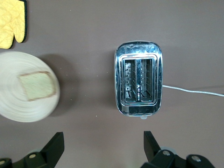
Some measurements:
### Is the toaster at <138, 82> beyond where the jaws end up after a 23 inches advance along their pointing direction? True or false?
false

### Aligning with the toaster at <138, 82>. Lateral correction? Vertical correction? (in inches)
3.8 inches to the right and 1.3 inches up

